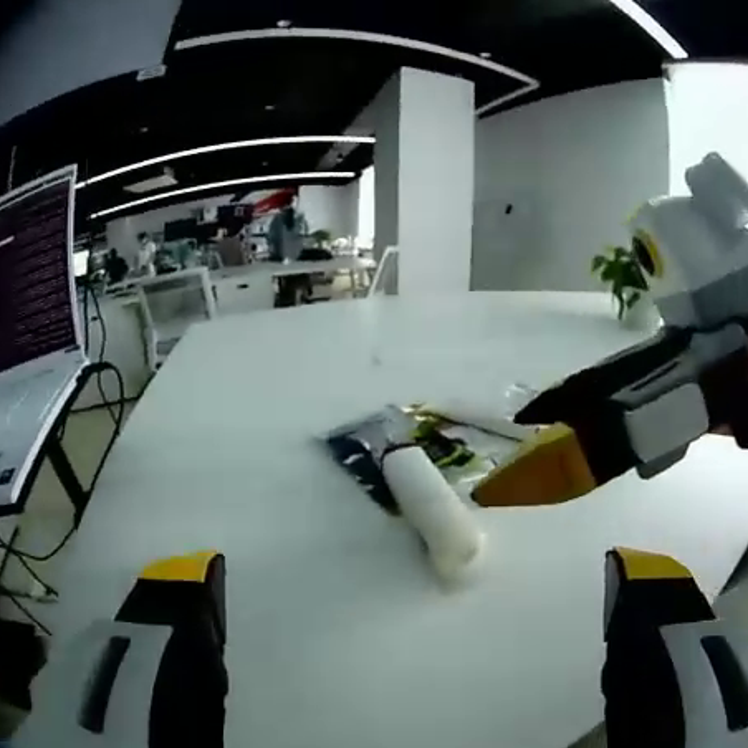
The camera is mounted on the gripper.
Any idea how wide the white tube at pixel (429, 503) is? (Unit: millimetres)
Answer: 42
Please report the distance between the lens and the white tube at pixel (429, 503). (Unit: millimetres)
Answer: 259
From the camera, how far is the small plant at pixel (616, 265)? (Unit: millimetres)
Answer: 940
